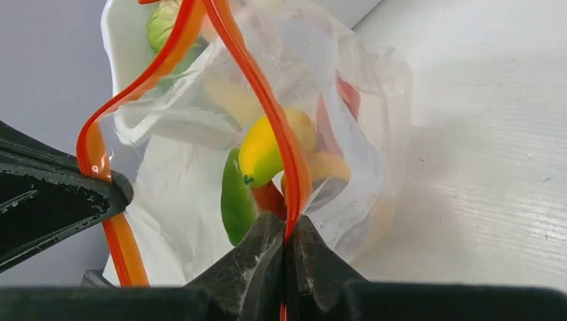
From where the picture was taken, the point at (482, 44) is about 38.0 centimeters away.
The point at (27, 173) appears at a camera distance of 17.6 centimeters.
Along the camera's viewing axis, the point at (82, 211) is 18.2 centimeters out.
The photo places the point at (100, 3) at a depth of 66.7 centimeters.
Relative to the camera, the point at (417, 130) sits at a depth of 39.8 centimeters.
The point at (399, 185) sits 39.2 centimeters from the camera.
The direct distance between the point at (399, 185) and the point at (417, 130) works out to 5.9 centimeters.
In this image, the depth of the point at (534, 25) is roughly 35.5 centimeters.
